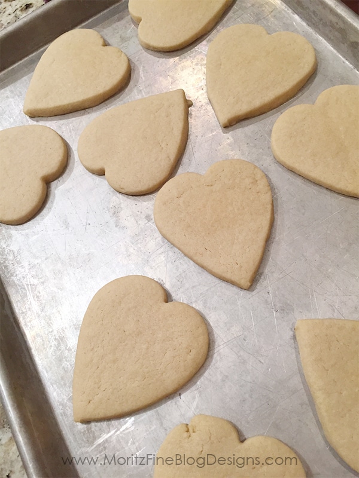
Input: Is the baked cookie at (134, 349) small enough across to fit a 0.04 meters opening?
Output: no
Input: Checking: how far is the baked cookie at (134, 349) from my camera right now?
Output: 35.3 centimeters
